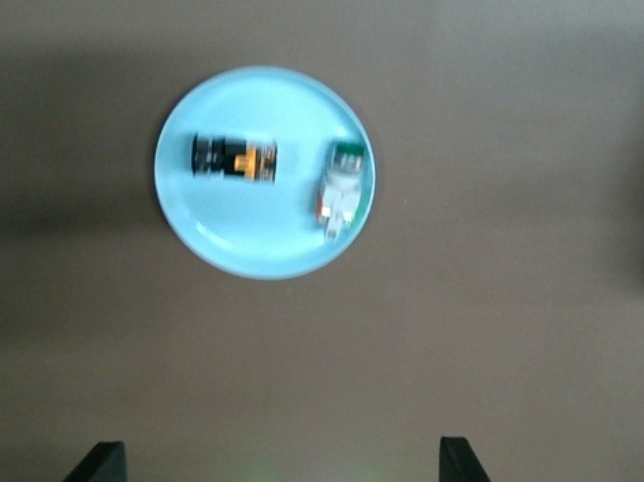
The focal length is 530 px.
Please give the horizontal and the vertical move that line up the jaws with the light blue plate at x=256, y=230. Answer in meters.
left 0.048, up 0.053
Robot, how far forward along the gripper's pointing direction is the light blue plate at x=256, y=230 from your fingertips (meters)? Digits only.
0.321
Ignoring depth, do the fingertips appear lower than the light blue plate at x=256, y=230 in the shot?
yes
